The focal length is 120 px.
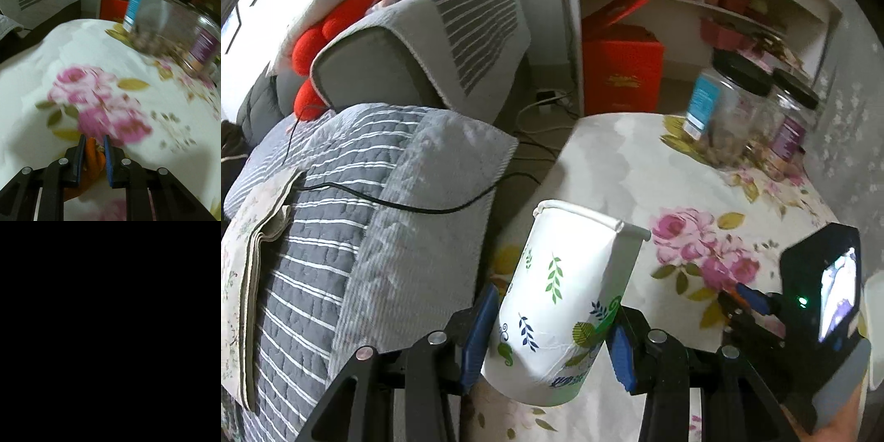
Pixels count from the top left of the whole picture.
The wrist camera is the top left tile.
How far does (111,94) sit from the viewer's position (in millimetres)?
162

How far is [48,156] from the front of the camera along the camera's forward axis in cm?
11.1

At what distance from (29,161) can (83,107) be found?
0.308 feet

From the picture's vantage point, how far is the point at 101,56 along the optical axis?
193mm

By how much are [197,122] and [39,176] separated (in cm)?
22.6

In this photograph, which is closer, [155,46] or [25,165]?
[25,165]

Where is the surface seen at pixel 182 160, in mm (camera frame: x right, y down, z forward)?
(103, 69, 137)

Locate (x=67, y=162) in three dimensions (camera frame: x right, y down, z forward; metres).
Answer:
(-0.029, 0.036, 0.075)

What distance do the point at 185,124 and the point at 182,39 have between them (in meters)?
0.19

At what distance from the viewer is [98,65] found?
181 mm

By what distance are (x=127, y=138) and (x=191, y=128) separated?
0.378ft

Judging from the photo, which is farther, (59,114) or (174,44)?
(174,44)

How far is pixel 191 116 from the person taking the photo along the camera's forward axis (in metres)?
0.17

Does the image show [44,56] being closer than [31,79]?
No

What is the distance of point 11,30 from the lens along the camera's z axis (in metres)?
0.16

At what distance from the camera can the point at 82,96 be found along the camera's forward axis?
153 millimetres

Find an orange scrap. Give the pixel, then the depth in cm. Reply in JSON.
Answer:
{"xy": [94, 157], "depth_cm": 10.2}

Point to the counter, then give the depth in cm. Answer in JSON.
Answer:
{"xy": [17, 103], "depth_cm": 13.2}

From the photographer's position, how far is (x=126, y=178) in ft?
0.23
